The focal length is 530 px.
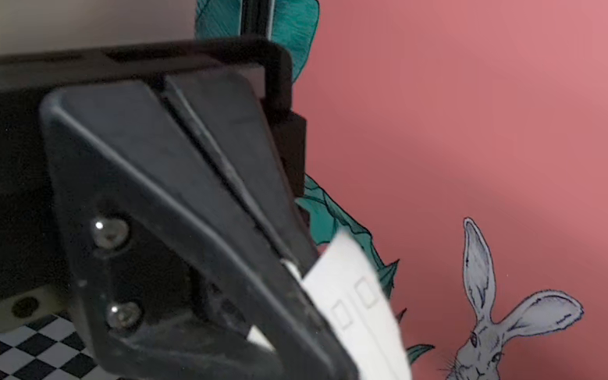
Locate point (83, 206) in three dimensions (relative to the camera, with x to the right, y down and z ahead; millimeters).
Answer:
(-44, 4, 122)

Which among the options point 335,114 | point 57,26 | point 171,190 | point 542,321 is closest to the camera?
point 171,190

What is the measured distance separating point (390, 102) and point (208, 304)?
55.4 centimetres

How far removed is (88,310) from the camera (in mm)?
136

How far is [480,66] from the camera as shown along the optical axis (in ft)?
1.818

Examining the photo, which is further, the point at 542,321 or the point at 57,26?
the point at 542,321

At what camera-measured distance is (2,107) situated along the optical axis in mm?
116

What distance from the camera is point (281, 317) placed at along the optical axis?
9.7 cm

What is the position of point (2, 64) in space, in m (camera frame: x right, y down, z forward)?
(-0.062, -0.024, 0.130)

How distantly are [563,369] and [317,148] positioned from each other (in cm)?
45.2

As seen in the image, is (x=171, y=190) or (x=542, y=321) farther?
(x=542, y=321)

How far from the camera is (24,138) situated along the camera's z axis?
0.120 metres

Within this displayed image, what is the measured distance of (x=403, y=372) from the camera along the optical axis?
0.085 metres

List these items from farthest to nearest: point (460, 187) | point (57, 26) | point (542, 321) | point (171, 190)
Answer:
point (460, 187) > point (542, 321) > point (57, 26) > point (171, 190)

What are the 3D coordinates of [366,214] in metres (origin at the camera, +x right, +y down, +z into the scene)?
(0.092, 0.035, 0.726)

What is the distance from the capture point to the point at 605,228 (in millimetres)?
454

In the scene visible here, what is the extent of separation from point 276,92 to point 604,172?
40.4cm

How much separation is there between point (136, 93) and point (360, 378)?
2.93 inches

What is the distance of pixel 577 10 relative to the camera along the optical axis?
0.462 meters

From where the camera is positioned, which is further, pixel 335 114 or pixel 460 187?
pixel 335 114

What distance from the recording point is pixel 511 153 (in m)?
0.531

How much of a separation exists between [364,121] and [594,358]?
397mm

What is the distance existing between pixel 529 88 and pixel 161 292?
0.473 meters
